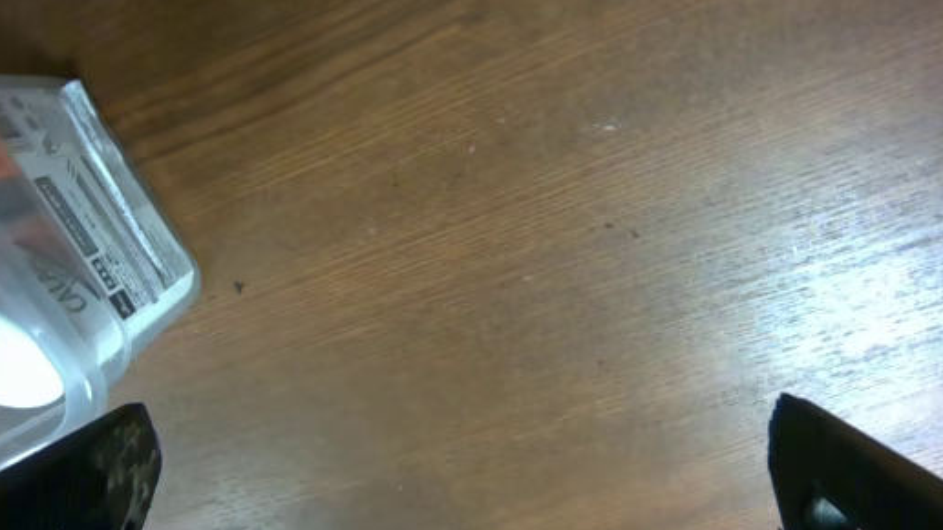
the container at column 21, row 313 offset left or right of the fingertips (inches; positive means right)	-4.8
remaining TCP advance to the container at column 21, row 313 (inches)	2.8
